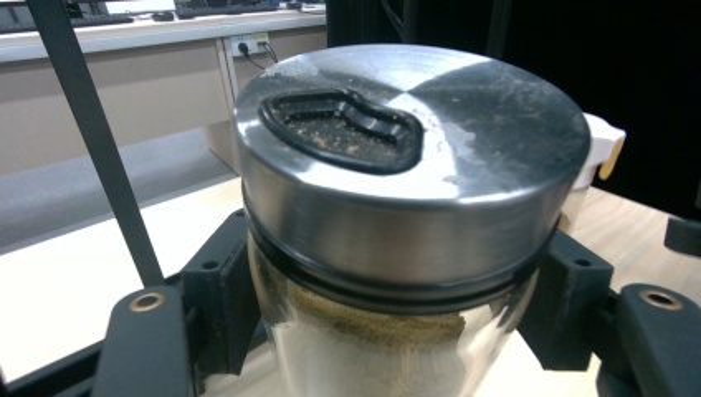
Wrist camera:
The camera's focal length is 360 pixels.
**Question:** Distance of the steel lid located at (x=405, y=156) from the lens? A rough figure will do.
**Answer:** Measured from the camera, the steel lid located at (x=405, y=156) is 2 inches away.

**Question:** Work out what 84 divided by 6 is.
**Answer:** 14

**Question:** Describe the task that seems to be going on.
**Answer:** The gripper seems to be grasping or picking up a seasoning shaker.

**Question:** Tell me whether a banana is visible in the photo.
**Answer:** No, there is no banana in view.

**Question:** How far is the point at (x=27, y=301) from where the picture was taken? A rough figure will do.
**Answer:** The z-distance from the camera to the point at (x=27, y=301) is 12 inches.

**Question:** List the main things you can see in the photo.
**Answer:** shaker jar, black gripper, tables, power outlet, white-topped container

